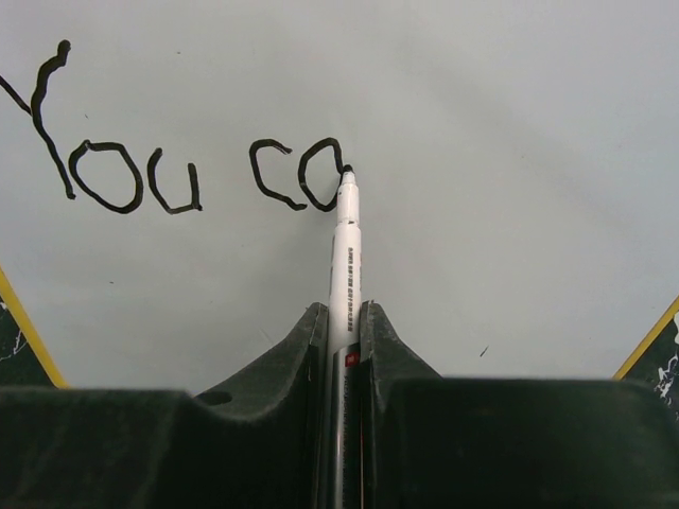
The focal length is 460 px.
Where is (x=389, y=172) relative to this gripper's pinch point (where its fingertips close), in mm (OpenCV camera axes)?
(18, -52, 32)

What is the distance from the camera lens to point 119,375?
0.857 feet

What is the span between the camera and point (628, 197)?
192 mm

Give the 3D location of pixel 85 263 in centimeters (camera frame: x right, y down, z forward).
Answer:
(-11.1, 0.4, 20.9)

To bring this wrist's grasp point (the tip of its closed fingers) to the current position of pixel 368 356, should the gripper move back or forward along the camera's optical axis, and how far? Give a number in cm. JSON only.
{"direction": "back", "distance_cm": 5.0}

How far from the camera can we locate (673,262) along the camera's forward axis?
8.56 inches

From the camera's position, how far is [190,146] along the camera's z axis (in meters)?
0.174

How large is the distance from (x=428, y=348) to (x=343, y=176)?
12.2 cm

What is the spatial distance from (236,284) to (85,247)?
6.5 centimetres

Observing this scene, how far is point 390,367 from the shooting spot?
3.59 inches

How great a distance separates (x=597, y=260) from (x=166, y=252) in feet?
0.659

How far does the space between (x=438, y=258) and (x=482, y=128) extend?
63mm

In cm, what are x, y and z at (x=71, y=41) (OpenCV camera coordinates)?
(-8.4, -6.7, 15.0)

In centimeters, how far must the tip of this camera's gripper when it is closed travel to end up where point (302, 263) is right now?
6.5

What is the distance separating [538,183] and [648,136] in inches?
1.78

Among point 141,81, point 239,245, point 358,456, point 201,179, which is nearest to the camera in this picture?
point 358,456

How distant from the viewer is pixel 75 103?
0.163m

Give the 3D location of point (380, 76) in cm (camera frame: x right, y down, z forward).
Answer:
(1.4, -6.1, 15.8)

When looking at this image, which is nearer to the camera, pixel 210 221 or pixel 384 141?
pixel 384 141

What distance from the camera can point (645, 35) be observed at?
0.149 m

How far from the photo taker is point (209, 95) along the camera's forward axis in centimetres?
16.2

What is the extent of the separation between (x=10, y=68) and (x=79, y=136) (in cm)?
2.7

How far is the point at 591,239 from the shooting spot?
0.206m

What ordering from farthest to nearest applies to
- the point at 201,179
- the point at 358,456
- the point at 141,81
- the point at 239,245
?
the point at 239,245 → the point at 201,179 → the point at 141,81 → the point at 358,456

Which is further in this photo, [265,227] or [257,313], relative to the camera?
[257,313]

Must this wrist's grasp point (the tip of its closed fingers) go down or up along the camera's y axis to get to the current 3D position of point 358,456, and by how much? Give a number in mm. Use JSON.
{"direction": "down", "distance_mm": 25}
